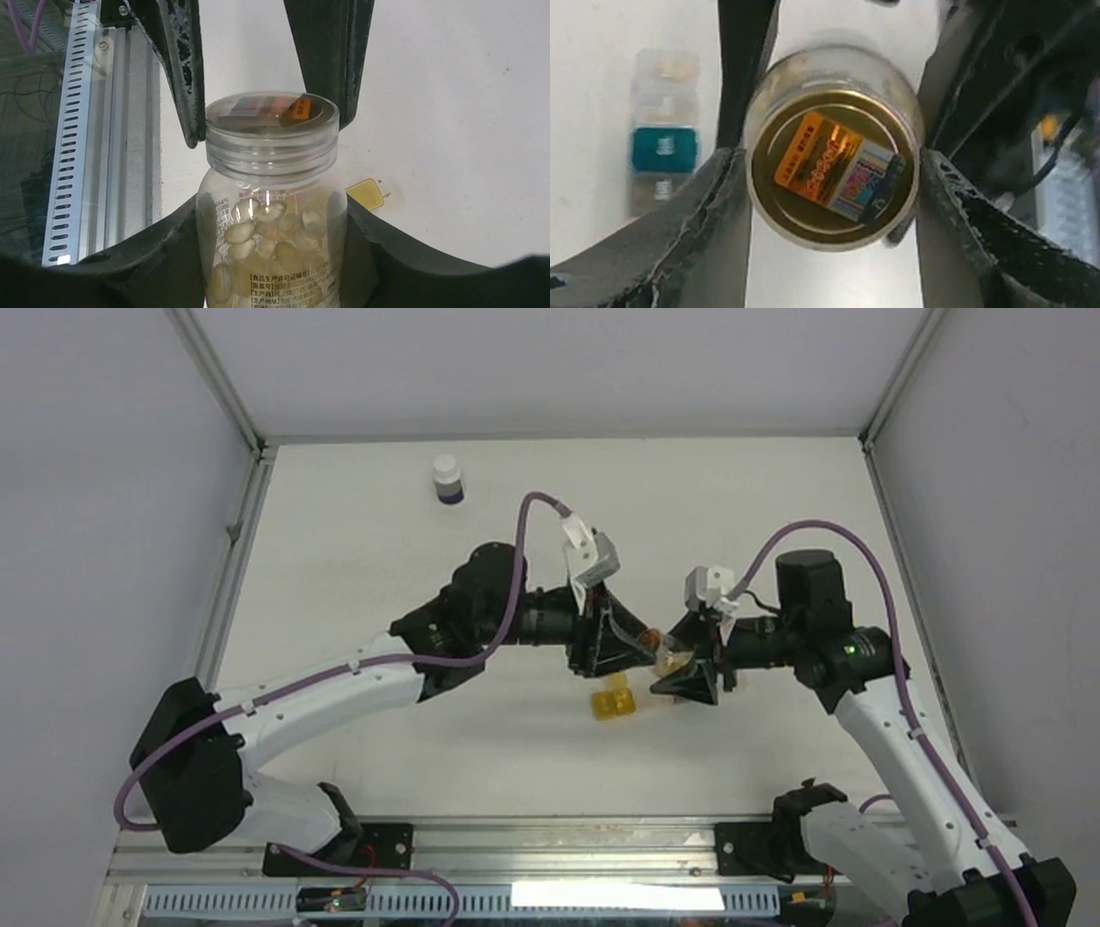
> From the wrist camera, does the teal container at pixel column 662, row 149 show up left or right of the gripper?
left
> How far does the TCP still need to travel forward to reach the level of the teal container at pixel column 662, row 149 in cm? Roughly is fine. Leave out the unit.
13
